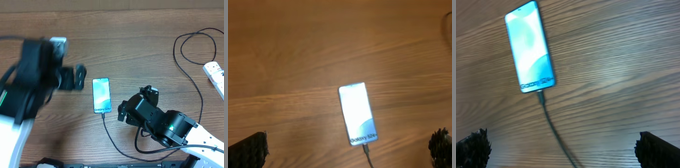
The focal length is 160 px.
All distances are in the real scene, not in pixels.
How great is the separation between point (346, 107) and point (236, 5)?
0.442 metres

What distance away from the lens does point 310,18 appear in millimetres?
492

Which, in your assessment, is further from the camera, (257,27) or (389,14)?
(389,14)

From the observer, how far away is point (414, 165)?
0.409 m

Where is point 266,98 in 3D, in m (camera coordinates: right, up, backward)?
(-0.190, -0.036, -0.417)

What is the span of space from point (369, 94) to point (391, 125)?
0.103 metres

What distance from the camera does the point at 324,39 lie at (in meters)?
0.478

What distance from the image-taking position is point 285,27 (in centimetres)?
47.5

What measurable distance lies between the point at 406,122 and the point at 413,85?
11.2 centimetres

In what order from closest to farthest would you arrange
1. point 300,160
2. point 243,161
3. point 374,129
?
1. point 243,161
2. point 300,160
3. point 374,129

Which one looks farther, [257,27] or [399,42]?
[399,42]

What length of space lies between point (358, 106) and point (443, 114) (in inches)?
10.03

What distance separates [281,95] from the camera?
42.2 centimetres

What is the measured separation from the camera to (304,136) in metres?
0.402

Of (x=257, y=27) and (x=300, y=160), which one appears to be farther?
(x=257, y=27)

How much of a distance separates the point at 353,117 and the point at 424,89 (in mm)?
231

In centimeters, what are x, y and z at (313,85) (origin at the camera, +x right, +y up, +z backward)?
(-7.1, -0.3, -43.8)

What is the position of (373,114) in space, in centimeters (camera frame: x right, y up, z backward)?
(9.2, -8.3, -43.3)

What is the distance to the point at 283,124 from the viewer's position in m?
0.404

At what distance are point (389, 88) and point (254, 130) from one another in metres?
0.373

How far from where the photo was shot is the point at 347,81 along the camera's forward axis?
0.451 m

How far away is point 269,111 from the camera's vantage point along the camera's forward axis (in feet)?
1.343

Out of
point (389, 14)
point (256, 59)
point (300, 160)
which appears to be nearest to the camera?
point (300, 160)
